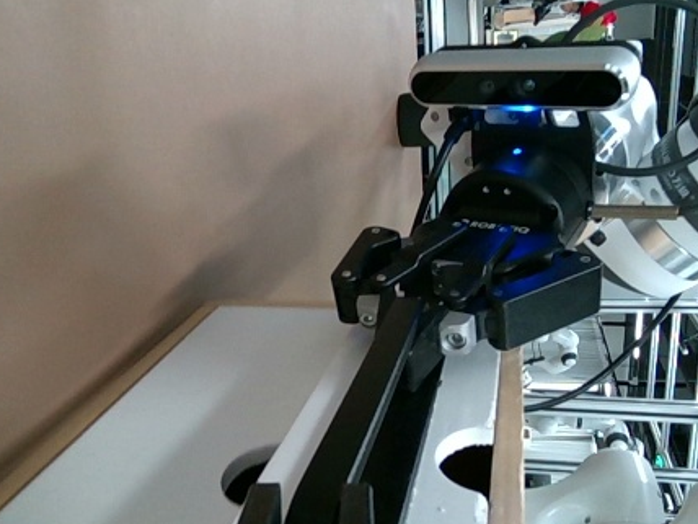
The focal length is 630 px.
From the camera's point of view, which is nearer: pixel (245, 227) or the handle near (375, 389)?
the handle near (375, 389)

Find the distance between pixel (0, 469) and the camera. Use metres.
0.258 meters

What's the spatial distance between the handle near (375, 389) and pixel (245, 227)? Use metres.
0.324 meters

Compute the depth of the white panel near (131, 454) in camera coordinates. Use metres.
0.277 meters

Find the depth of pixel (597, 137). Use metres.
0.342 meters

